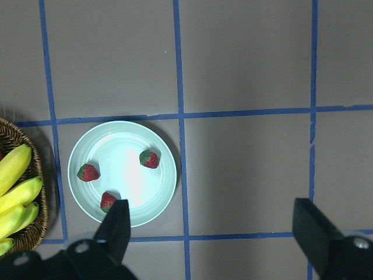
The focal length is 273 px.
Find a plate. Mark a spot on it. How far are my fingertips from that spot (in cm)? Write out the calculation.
Where the fingertips would meet: at (210, 204), depth ≈ 15.9 cm
Plate: at (125, 174), depth ≈ 51.4 cm
Forward = object depth - fingertip depth = 51.4 - 15.9 = 35.5 cm
Right of the fingertips ≈ -13.4 cm
Down from the fingertips ≈ 2.9 cm
Distance = √(forward² + right² + down²) = √(35.5² + (-13.4)² + 2.9²) = 38.1 cm
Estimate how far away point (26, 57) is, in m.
0.495
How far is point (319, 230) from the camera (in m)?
0.114
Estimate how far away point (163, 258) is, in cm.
54.0
